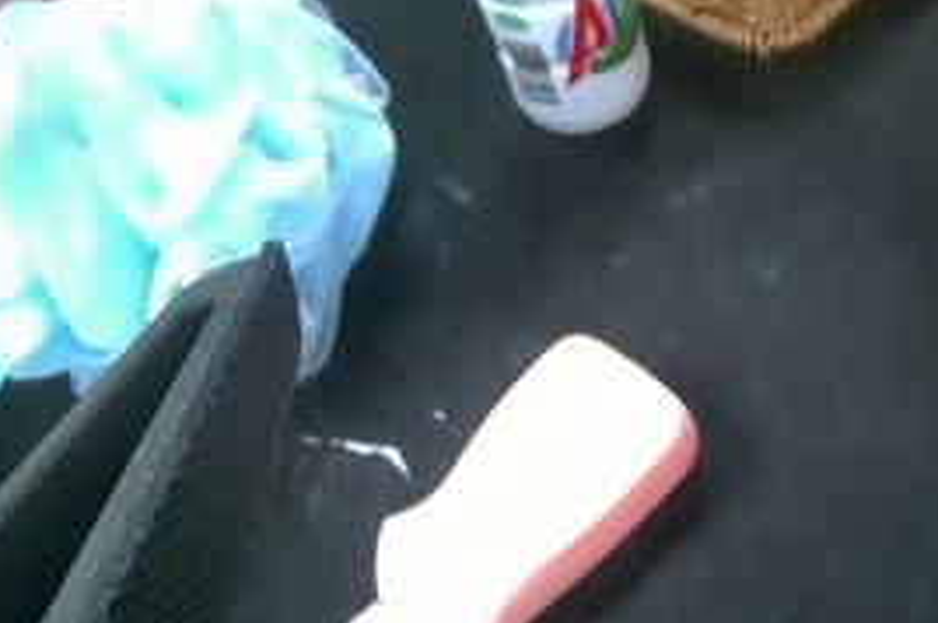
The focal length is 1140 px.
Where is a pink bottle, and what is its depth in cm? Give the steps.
Location: (586, 442)
Endpoints: (445, 478), (559, 592)
Size in the image = √((559 − 445)² + (592 − 478)²) = 161 px
Physical size ≈ 4.5 cm
Distance = focal length × physical size / size in the image = 1140 × 4.5 / 161 = 31.9 cm
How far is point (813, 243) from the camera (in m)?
0.36
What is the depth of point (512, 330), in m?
0.37
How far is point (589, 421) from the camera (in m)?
0.32
